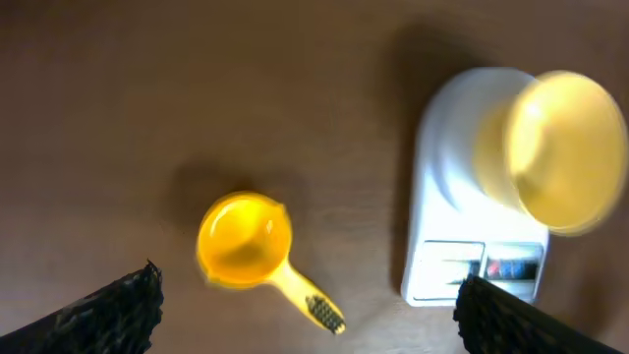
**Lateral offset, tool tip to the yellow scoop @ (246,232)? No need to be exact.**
left: 53 mm

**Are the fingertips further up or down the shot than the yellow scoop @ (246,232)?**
down

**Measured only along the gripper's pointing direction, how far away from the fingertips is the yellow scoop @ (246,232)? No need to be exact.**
133 mm

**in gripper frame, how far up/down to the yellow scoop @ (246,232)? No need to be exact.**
down: 75 mm

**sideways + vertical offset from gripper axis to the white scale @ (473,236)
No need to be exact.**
right: 146 mm, then down: 105 mm

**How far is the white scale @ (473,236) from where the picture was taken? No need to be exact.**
292 mm

